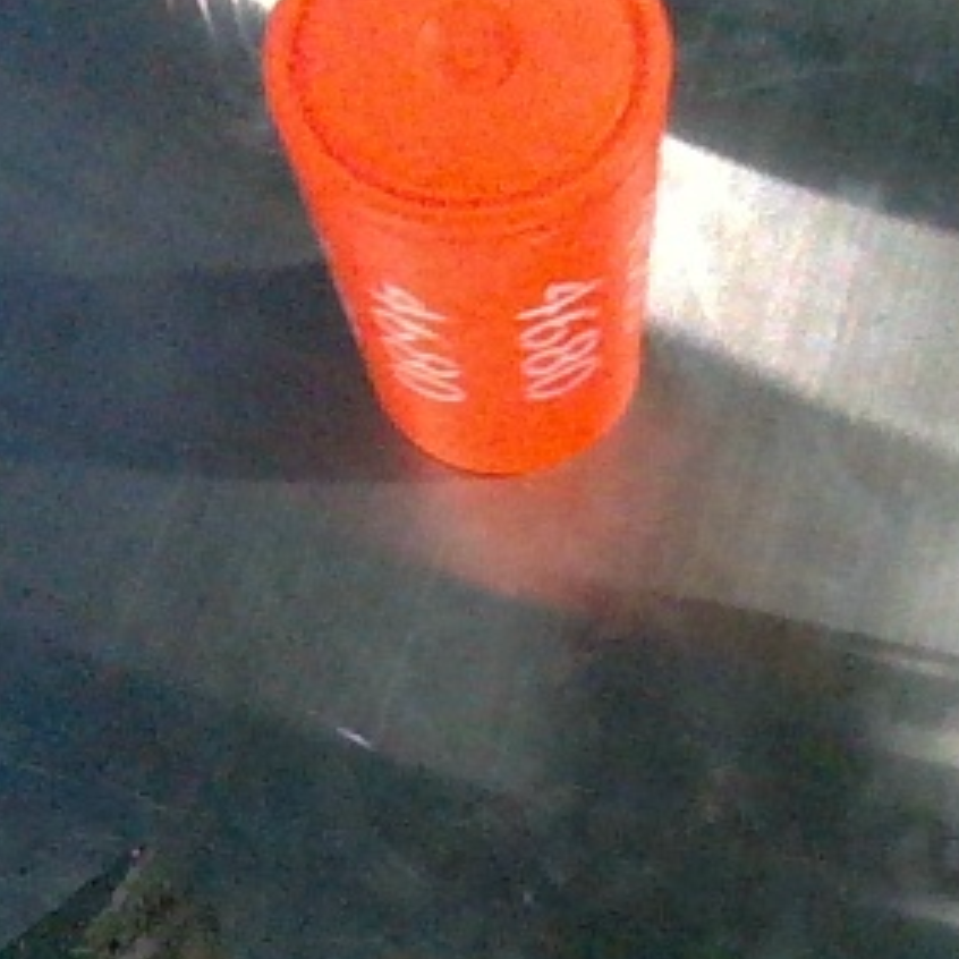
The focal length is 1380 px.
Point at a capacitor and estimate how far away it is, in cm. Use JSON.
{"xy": [467, 171], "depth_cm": 16.1}
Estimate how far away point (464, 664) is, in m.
0.228
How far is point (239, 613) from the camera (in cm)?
22.8
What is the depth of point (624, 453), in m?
0.241
